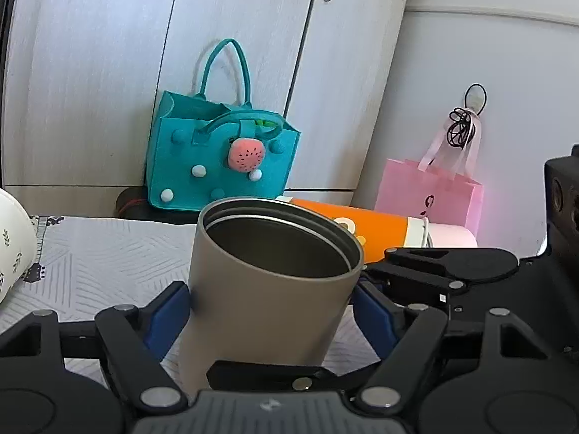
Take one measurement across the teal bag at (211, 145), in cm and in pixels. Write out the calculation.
Real span ≈ 27.2 cm
Opposite edges: (147, 190), (263, 110)
Apparent span = √((263 - 147)² + (190 - 110)²) = 141 px
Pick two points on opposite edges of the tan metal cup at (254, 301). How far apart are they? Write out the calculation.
Real span ≈ 6.3 cm
Opposite edges: (190, 291), (341, 315)
Apparent span = √((341 - 190)² + (315 - 291)²) = 153 px
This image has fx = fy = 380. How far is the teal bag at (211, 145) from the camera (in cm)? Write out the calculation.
Depth = focal length · real span / apparent span = 380 · 27.2 / 141 = 73.3 cm
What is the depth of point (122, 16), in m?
0.679
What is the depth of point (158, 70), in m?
0.771
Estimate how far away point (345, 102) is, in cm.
105.8
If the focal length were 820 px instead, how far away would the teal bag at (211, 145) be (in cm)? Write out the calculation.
Depth = focal length · real span / apparent span = 820 · 27.2 / 141 = 158.2 cm
